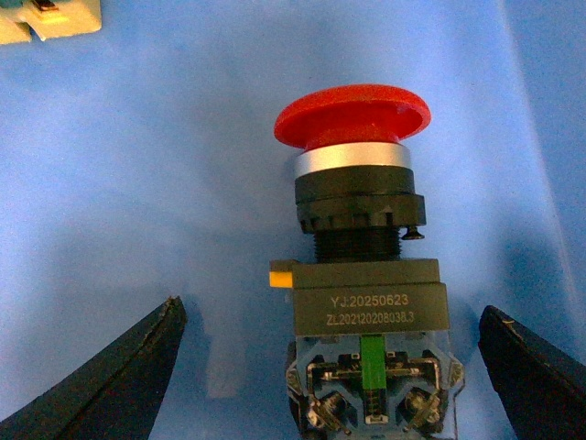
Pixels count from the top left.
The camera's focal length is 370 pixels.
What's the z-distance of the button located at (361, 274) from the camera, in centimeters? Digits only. 8
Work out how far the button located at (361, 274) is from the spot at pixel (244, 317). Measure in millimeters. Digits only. 44
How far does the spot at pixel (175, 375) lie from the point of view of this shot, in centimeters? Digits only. 10
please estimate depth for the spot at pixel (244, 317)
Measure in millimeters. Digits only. 106
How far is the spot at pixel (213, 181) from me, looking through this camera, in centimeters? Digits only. 11
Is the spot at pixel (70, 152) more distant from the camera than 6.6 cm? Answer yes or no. Yes
